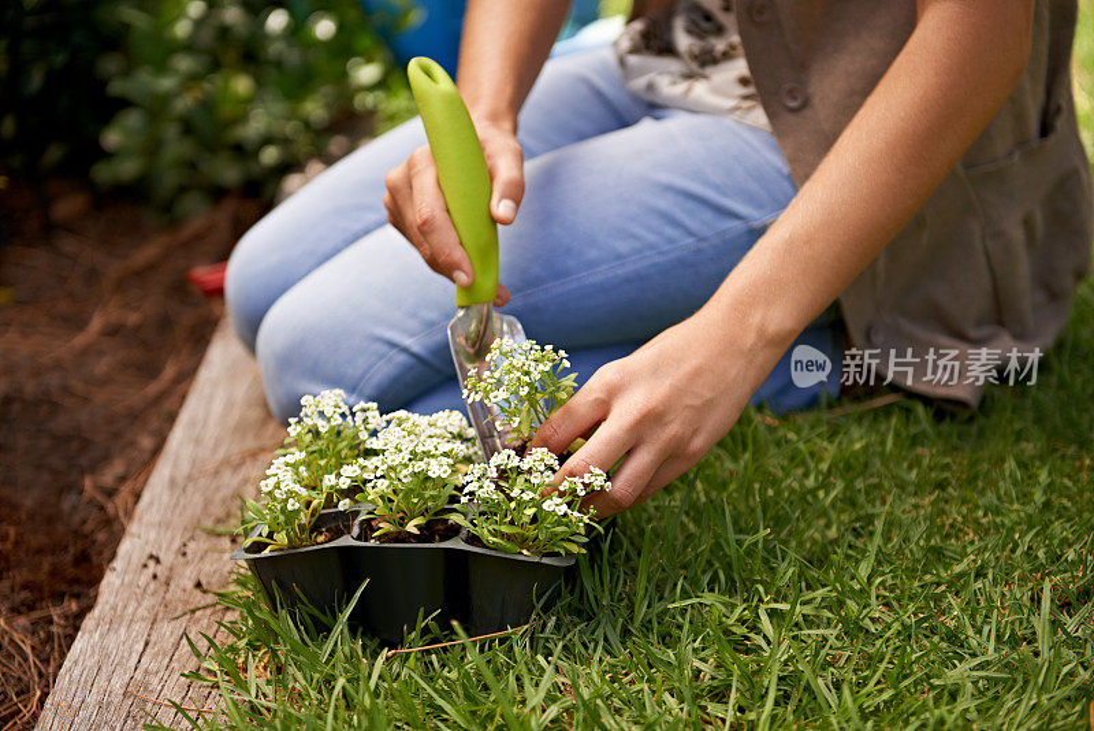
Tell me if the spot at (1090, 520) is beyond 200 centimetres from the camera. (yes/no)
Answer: no
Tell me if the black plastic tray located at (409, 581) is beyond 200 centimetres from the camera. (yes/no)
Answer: no
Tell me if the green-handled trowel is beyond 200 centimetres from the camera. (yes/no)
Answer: no
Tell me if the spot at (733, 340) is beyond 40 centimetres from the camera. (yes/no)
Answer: yes
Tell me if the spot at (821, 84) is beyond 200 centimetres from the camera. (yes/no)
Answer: no
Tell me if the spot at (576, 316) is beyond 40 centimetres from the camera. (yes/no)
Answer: yes
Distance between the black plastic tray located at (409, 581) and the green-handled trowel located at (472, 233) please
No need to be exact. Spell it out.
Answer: twenty-one centimetres
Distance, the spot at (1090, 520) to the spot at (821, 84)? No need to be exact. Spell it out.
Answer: thirty-three centimetres
